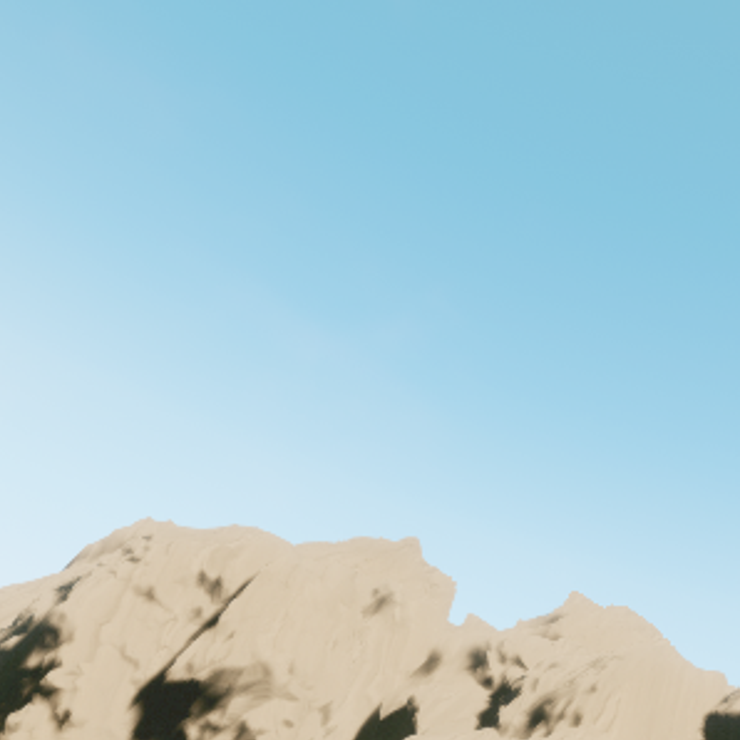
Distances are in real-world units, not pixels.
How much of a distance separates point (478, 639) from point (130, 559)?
1161 inches

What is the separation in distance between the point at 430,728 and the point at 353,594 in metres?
12.4

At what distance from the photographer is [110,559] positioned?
57.4 meters

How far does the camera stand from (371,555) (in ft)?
251

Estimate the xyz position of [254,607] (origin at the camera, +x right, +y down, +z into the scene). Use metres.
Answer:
(-7.52, 16.79, 54.49)

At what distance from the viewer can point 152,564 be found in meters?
55.5

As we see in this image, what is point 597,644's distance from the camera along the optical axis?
219ft

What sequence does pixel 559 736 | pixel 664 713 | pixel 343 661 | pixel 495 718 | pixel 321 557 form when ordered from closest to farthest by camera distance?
pixel 559 736, pixel 664 713, pixel 495 718, pixel 343 661, pixel 321 557

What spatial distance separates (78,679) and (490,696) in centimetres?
2940

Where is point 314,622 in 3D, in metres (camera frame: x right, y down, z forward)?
(-3.73, 18.84, 57.01)

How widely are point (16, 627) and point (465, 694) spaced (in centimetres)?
3252

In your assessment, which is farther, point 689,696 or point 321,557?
point 321,557

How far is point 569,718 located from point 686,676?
37.3 feet

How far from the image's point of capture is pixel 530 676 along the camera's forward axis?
5542cm

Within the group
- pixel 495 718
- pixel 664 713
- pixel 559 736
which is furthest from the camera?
pixel 495 718

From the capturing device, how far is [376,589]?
63000 mm

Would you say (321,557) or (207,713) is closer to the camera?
(207,713)

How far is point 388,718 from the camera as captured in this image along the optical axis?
62.4 meters

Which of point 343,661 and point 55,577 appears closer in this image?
point 343,661

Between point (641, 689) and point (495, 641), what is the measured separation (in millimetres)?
17482

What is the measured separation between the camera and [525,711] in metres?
51.9

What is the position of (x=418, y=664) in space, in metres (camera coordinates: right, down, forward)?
(4.46, 26.31, 66.94)

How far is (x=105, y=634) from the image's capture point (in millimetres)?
53669
